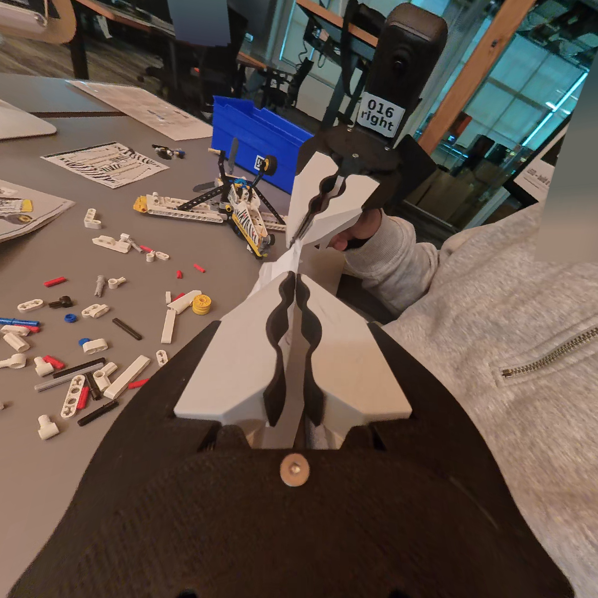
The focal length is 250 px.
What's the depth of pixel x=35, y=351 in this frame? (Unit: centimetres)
19.4
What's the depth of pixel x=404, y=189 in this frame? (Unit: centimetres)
255.1
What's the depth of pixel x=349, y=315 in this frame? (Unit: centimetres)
9.9
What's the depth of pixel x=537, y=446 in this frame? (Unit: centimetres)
15.5
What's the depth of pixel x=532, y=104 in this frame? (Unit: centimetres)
459.0
